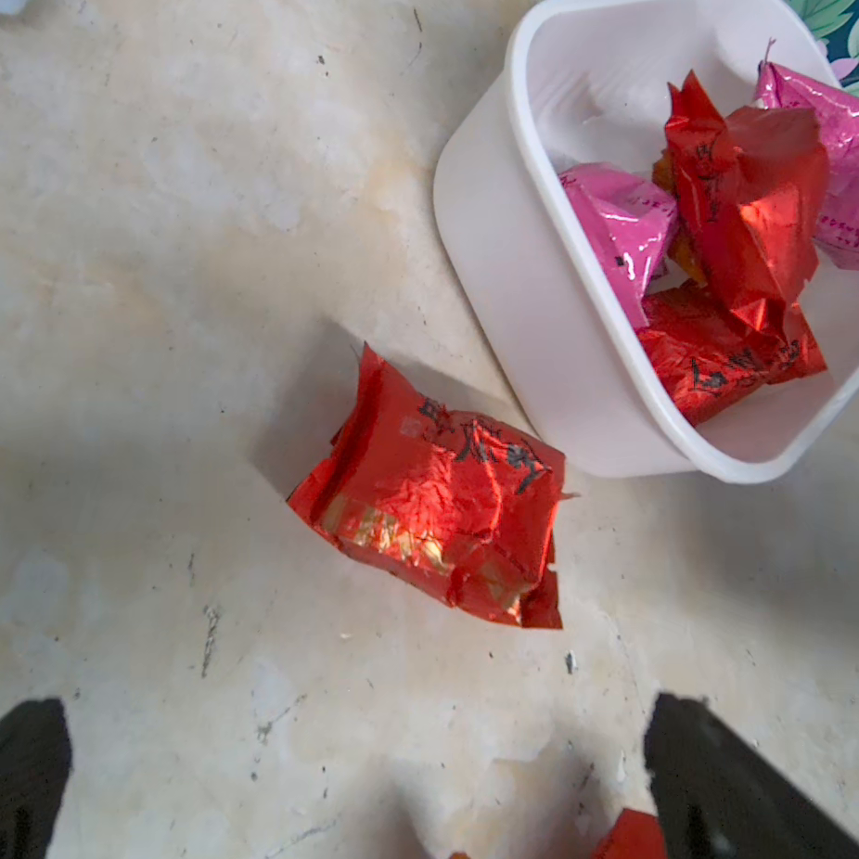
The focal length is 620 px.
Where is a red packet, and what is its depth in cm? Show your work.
Location: (432, 493)
Endpoints: (333, 439), (552, 548)
Span in the image = sqrt((552 - 333)^2 + (548 - 439)^2) = 245 px
Actual span ≈ 7.0 cm
Depth = focal length * actual span / span in the image = 620 * 7.0 / 245 = 17.7 cm
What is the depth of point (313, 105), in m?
0.233
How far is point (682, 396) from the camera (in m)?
0.223
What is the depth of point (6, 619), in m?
0.147
